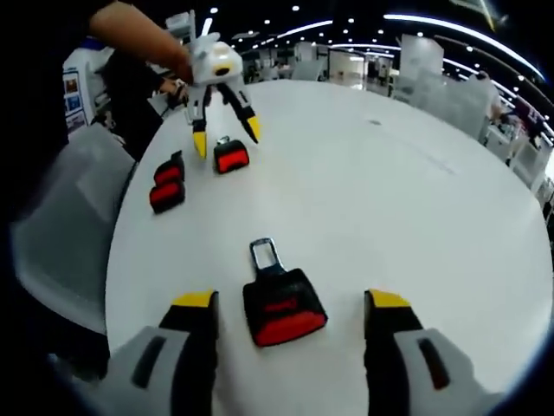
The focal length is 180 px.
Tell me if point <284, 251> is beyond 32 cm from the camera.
no
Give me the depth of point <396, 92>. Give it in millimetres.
about 1925 mm
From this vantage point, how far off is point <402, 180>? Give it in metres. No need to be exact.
about 0.23 m
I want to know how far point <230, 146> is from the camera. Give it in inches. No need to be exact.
about 10 in
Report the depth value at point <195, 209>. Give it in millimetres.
about 212 mm
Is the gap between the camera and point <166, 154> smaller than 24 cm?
no
